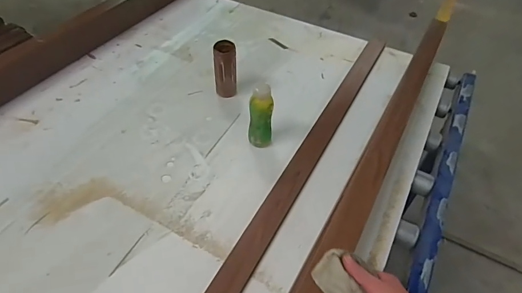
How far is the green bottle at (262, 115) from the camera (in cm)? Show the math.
Opposite edges: (263, 83), (258, 147)
Real size ~ 15.7 cm
Size in the image = sqrt((263 - 258)**2 + (147 - 83)**2) = 64 px
Focal length ~ 340 px
Distance = focal length * real size / size in the image = 340 * 15.7 / 64 = 83.4 cm
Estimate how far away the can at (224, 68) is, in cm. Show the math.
Opposite edges: (224, 39), (225, 97)
Real size ~ 16.6 cm
Size in the image = sqrt((225 - 224)**2 + (97 - 39)**2) = 58 px
Distance = focal length * real size / size in the image = 340 * 16.6 / 58 = 97.3 cm
